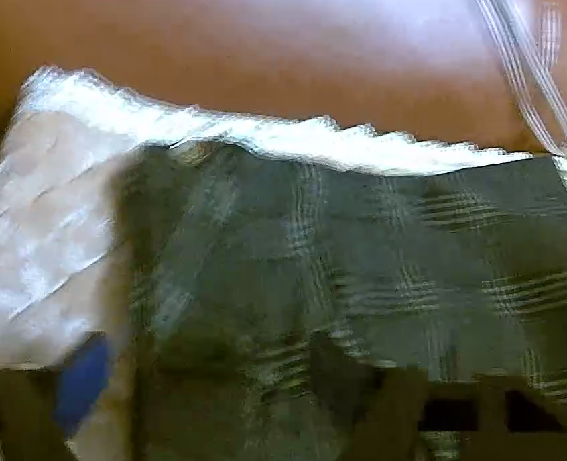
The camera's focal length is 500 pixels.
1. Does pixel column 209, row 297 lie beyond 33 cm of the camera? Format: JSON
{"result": false}
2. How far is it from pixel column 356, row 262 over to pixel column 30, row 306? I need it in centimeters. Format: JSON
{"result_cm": 14.5}
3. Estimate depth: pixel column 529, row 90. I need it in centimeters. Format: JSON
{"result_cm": 34.7}
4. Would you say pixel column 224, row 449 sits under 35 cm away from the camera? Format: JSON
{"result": true}
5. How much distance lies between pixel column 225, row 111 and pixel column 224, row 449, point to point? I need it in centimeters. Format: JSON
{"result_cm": 18.9}
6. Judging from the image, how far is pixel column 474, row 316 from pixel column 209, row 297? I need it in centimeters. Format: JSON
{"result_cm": 13.6}
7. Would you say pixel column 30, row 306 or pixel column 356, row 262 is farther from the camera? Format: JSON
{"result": "pixel column 356, row 262"}
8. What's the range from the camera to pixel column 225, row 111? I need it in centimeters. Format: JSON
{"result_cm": 28.0}
